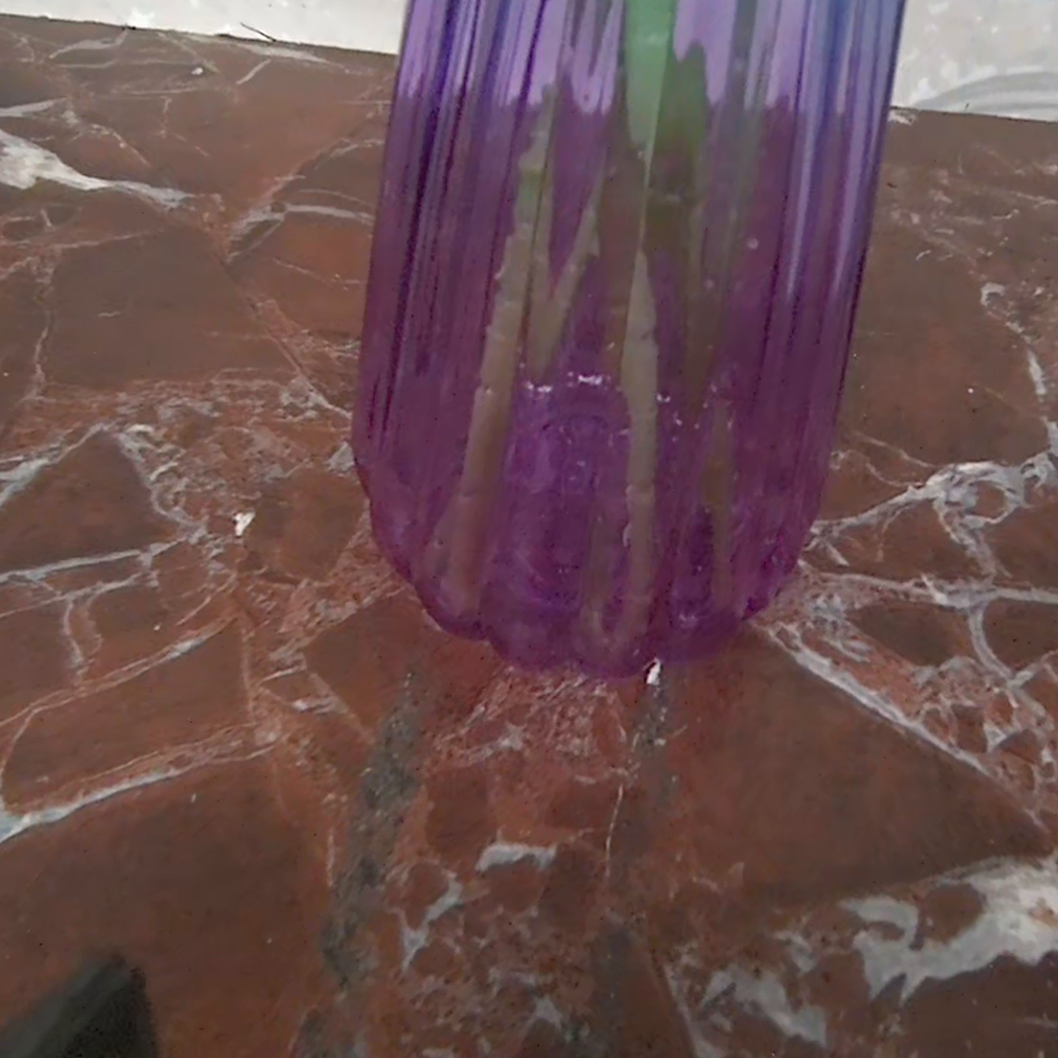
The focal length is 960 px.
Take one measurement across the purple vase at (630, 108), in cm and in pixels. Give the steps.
True span ≈ 8.0 cm
Edge pixels: (400, 68), (879, 152)
Span in the image = √((879 − 400)² + (152 − 68)²) = 486 px
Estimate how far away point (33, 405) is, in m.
0.242
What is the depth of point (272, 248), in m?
0.298
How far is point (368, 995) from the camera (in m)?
0.164
